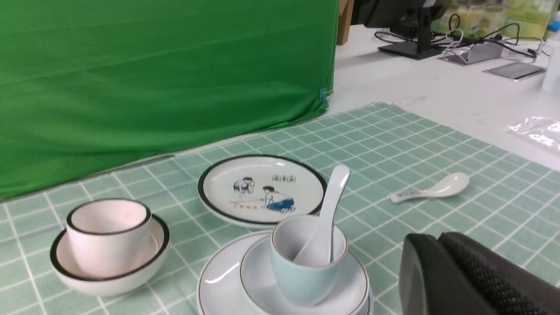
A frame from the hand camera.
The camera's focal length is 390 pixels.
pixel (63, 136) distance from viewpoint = 56.3 centimeters.
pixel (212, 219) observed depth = 53.2 centimeters.
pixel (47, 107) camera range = 53.9 centimeters.
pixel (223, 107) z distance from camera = 72.8 centimeters.
